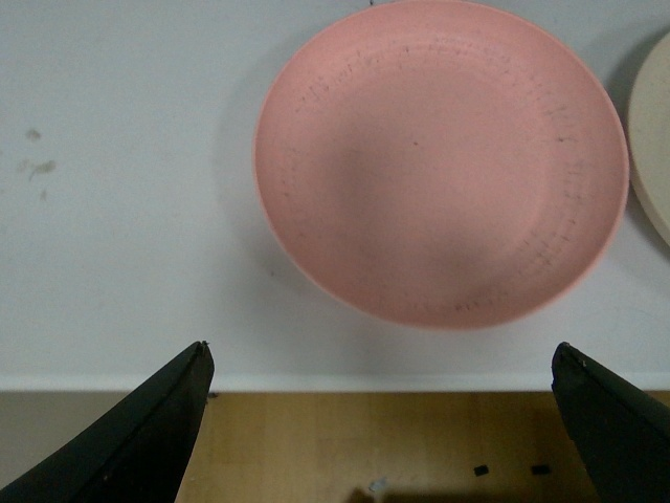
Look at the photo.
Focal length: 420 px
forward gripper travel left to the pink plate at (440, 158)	19.7 cm.
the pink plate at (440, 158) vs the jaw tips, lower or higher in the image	Higher.
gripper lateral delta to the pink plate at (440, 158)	6.2 cm to the right.
